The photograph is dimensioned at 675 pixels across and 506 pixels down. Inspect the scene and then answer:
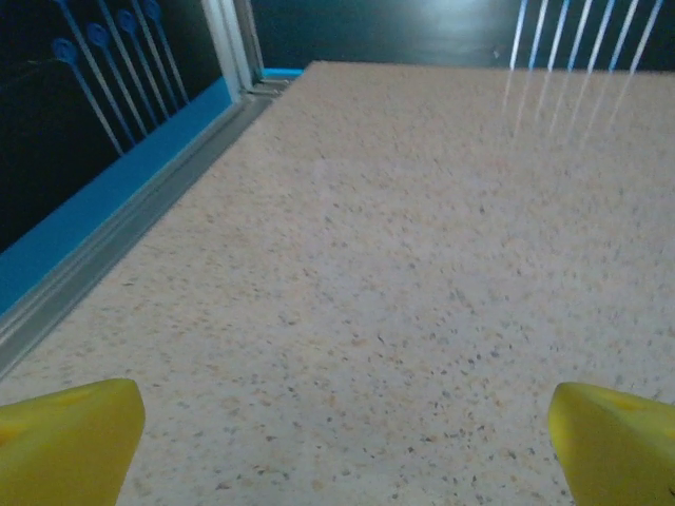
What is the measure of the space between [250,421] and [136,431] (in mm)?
102

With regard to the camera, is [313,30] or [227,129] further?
[313,30]

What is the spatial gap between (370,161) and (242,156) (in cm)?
11.5

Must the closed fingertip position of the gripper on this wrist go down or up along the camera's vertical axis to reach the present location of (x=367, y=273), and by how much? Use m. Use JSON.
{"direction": "up", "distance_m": 0.022}

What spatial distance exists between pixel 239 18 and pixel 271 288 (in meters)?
0.394

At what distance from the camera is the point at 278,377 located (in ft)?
0.665

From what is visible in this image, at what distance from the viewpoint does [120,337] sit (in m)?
0.231

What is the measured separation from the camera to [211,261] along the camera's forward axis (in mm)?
268

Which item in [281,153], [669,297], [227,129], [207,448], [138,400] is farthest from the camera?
[227,129]

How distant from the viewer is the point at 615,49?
39.3 centimetres

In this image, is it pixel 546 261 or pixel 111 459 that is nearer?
pixel 111 459

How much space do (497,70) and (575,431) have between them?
440 mm

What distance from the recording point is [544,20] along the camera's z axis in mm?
397

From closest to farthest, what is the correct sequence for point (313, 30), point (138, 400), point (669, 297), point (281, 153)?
1. point (138, 400)
2. point (669, 297)
3. point (281, 153)
4. point (313, 30)

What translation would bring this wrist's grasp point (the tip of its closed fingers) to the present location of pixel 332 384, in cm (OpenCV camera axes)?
(-0.4, 2.9, 10.4)

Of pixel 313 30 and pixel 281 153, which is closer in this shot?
pixel 281 153

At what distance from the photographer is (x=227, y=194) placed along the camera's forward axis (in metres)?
0.321

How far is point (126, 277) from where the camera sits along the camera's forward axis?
266mm

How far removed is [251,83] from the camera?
523mm

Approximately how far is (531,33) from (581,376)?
0.364m

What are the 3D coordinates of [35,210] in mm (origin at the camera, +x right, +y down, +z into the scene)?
(-250, -35, 336)

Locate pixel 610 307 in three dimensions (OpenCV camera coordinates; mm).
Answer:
(141, 28, 210)

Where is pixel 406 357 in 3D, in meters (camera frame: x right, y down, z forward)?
(0.034, 0.052, 0.203)

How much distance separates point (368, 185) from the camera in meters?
0.309

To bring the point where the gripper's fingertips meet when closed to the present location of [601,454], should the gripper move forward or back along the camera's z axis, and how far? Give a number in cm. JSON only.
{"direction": "back", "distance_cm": 1.8}

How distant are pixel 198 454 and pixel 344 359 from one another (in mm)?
78

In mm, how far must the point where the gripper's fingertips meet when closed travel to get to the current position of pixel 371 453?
95
